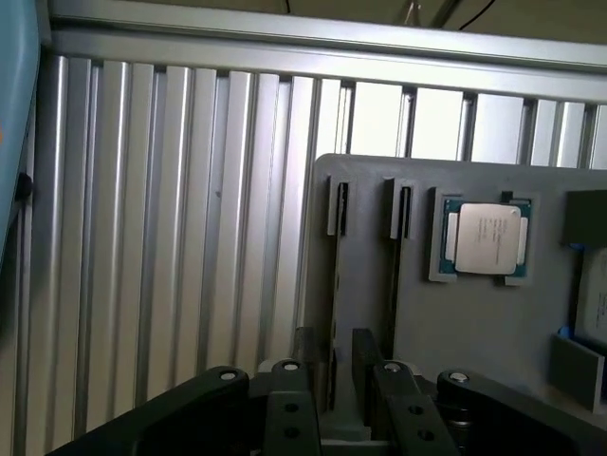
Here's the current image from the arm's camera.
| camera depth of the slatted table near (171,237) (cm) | 24.3 |
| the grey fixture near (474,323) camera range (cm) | 24.0 |
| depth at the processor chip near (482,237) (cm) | 22.3 |
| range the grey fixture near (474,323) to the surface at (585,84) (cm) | 17.1 |
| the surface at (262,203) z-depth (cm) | 24.2 |
